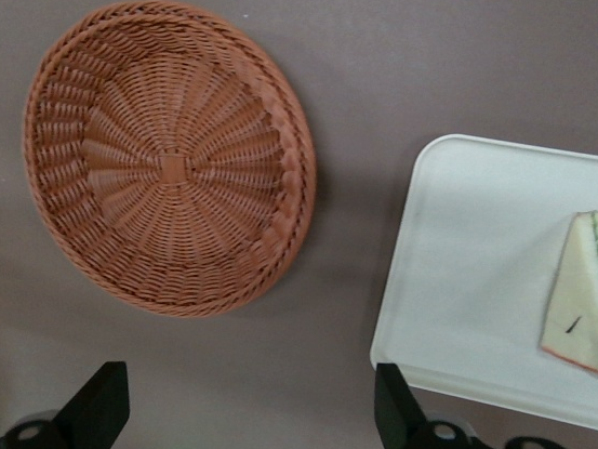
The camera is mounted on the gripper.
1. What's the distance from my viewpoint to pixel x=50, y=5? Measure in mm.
413mm
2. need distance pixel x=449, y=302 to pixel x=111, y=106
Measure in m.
0.392m
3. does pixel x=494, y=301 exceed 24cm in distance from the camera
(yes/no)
Yes
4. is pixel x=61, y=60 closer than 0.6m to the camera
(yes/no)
Yes
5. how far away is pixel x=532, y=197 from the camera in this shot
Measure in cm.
38.4cm
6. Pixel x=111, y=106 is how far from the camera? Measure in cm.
41.6cm
